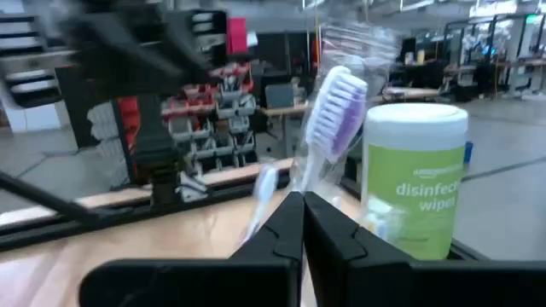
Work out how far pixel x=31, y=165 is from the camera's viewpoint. 3319mm
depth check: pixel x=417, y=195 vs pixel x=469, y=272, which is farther pixel x=417, y=195
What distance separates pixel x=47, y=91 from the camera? 190mm
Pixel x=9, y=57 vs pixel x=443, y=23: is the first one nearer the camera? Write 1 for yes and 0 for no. 1
